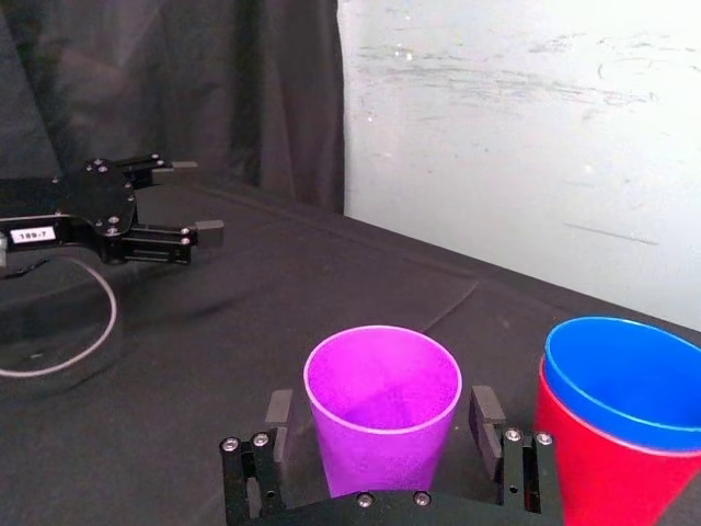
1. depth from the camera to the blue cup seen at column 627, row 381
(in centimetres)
19.3 centimetres.
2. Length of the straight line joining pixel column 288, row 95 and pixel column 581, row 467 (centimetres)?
Around 77.2 centimetres, point to point.
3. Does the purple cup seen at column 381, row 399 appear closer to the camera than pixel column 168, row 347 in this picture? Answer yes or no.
Yes.
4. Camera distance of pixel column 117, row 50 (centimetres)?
Roughly 63.1 centimetres from the viewpoint.
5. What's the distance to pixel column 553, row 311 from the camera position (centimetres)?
36.3 centimetres.
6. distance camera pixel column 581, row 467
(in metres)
Looks like 0.158 metres.
